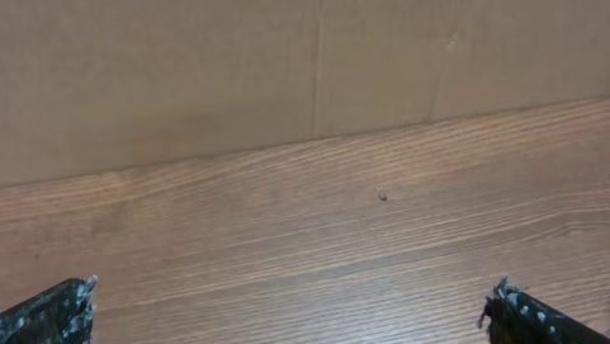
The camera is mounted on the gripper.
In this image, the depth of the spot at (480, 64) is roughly 462 millimetres.
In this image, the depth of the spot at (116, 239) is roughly 419 millimetres.
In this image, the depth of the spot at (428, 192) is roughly 454 millimetres.
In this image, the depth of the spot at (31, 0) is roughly 317 millimetres.
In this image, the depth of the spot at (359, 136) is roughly 506 millimetres.
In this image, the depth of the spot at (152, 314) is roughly 372 millimetres.
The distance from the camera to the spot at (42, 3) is 320 millimetres.
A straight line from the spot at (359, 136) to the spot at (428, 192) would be 108 millimetres long.
